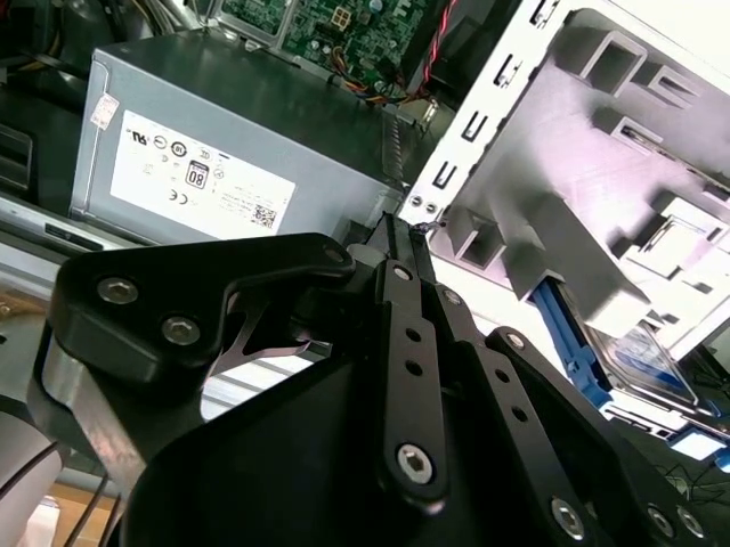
Quick one: depth of pixel (589, 138)? -> 13.1 in
What is the distance between the camera and the disk at (645, 356)? -> 12.4 in
What's the z-distance of pixel (361, 215) from the camera? -> 8.2 in
Which object lies further away from the lens, pixel (549, 369) or pixel (146, 65)? -> pixel (146, 65)
How far is pixel (705, 204) from where the picture was taken? -> 14.0 in
Pixel (315, 302) and pixel (226, 229): which one is nearer to the camera? -> pixel (315, 302)
What's the 3D distance the disk at (645, 356) to pixel (589, 138)? -> 6.4 in
